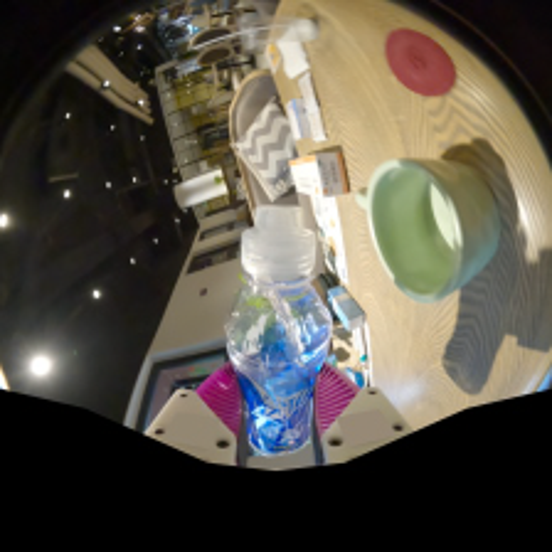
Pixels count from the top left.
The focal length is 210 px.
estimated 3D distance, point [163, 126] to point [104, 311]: 5.22 meters
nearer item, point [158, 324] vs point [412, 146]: point [412, 146]
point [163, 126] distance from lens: 4.28 meters
